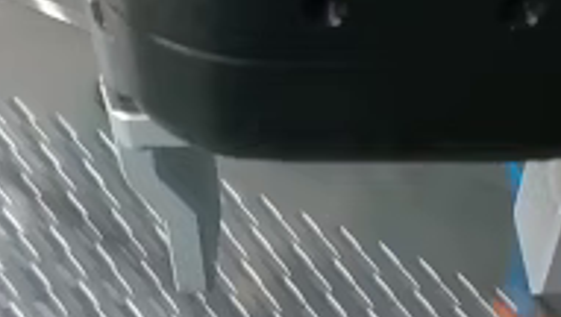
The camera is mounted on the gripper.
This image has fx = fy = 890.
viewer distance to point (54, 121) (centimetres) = 42
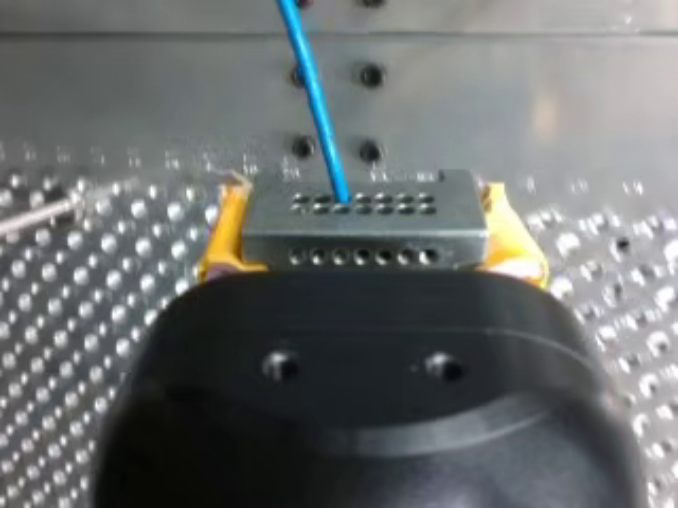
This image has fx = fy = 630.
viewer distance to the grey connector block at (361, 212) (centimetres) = 13
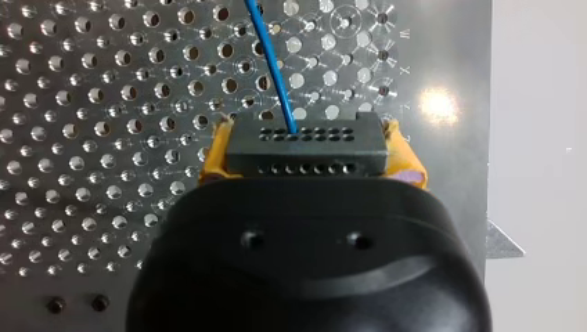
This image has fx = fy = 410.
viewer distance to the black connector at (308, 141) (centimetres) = 12
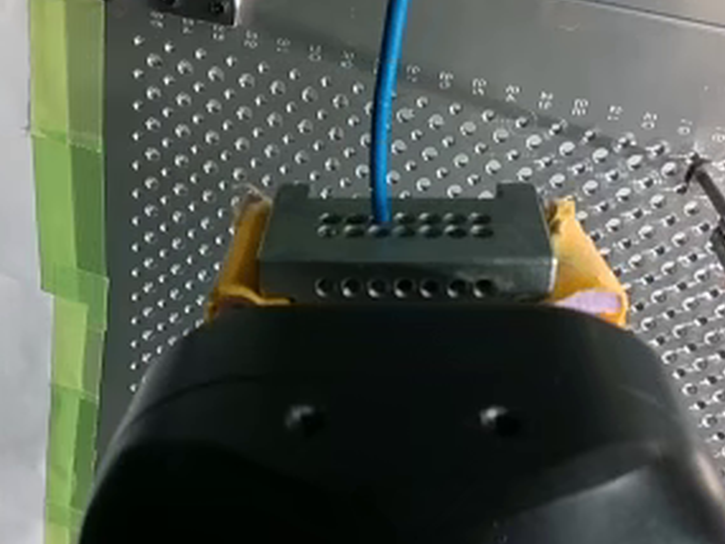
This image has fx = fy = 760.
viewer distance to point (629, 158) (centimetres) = 45
